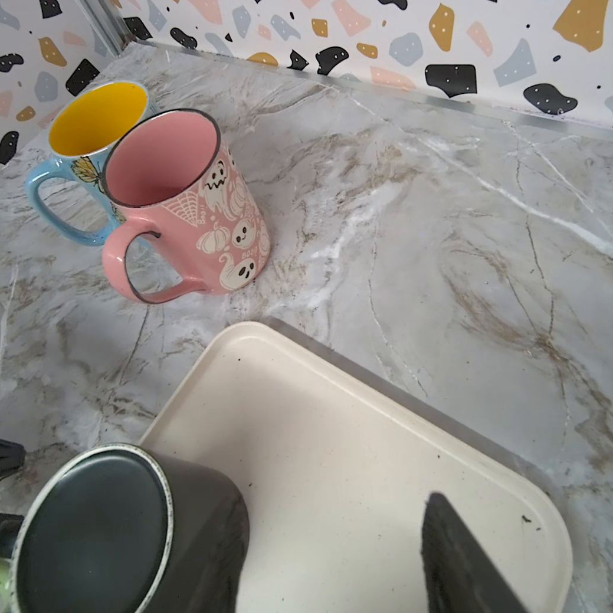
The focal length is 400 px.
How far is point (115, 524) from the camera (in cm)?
18.5
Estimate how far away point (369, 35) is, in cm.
43.7
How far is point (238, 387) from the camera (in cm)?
30.6
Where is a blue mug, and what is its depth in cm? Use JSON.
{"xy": [107, 111], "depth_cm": 34.3}
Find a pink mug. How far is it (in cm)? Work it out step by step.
Position in the image: (166, 212)
Edge pixels: (104, 247), (243, 178)
Size in pixels = sqrt((243 - 104)^2 + (247 - 178)^2) = 155 px
Physical size: about 10.2 cm
Depth = focal length * physical size / size in pixels = 400 * 10.2 / 155 = 26.3 cm
